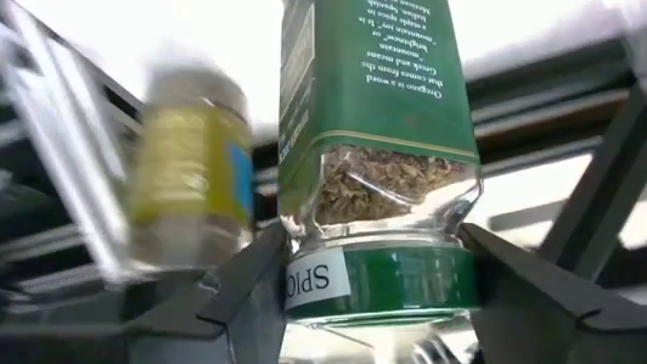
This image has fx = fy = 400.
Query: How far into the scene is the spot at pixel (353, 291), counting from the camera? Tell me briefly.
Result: 7.5 cm.
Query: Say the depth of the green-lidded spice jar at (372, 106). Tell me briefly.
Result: Approximately 8.5 cm.
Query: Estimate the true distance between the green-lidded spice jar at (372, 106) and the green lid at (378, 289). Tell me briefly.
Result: Estimated: 3.8 cm.
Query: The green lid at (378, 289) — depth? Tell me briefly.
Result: 7.4 cm from the camera.
